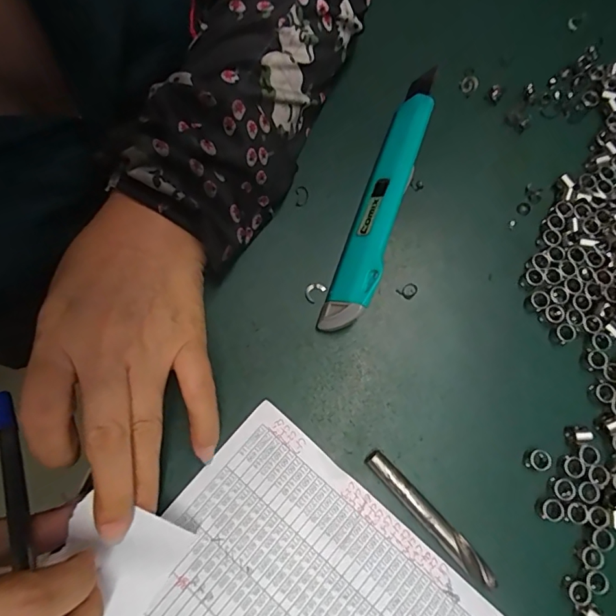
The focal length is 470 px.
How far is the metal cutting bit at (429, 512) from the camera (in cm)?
22.4
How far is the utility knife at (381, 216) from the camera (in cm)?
26.3
